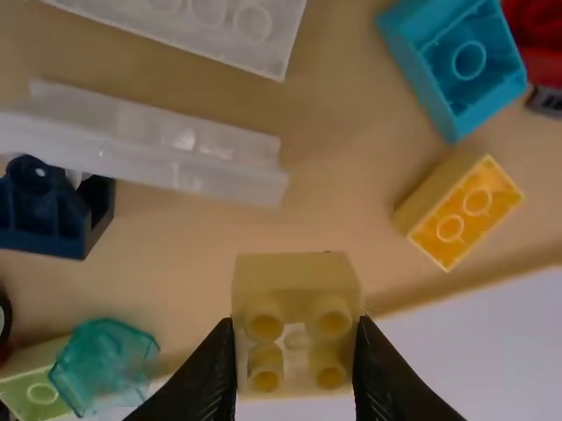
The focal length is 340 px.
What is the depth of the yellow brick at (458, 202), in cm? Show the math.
Real size ~ 4.8 cm
Endpoints: (416, 244), (498, 165)
Size in pixels = sqrt((498 - 416)**2 + (244 - 165)**2) = 114 px
Distance = focal length * real size / size in pixels = 340 * 4.8 / 114 = 14.3 cm
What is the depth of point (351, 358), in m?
0.086
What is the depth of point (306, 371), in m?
0.086
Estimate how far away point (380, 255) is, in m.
0.179
